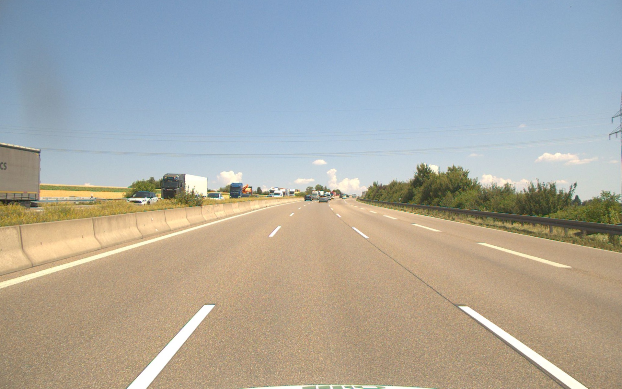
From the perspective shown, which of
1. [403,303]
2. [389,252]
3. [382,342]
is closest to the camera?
[382,342]

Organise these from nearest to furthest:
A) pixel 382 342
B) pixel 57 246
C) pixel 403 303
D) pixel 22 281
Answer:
pixel 382 342 < pixel 403 303 < pixel 22 281 < pixel 57 246

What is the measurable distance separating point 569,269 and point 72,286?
33.4 ft

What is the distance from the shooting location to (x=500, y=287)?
932cm

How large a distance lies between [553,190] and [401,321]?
1170 inches

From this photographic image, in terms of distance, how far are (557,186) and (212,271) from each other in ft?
93.5

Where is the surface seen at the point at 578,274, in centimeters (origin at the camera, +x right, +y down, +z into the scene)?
(554, 167, 1105)

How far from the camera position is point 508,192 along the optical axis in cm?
4212

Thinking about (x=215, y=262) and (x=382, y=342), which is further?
(x=215, y=262)

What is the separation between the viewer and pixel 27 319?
6.36 metres

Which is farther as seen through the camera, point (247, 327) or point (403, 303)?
point (403, 303)

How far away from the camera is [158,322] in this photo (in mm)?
6247

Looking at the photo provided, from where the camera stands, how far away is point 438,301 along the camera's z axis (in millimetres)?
7833

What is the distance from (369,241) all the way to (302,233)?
3.67 metres

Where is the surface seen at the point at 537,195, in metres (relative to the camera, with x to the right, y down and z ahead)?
(13.80, 0.27, 32.57)

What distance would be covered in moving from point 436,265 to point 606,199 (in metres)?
17.6

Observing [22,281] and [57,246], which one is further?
[57,246]

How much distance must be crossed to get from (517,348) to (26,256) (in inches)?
365

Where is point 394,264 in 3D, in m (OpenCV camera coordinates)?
(1.80, 1.61, 12.03)

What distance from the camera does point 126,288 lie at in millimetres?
8524

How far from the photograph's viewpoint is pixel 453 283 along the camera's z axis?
9503 millimetres

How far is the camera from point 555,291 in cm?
891

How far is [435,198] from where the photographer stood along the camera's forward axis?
59081mm
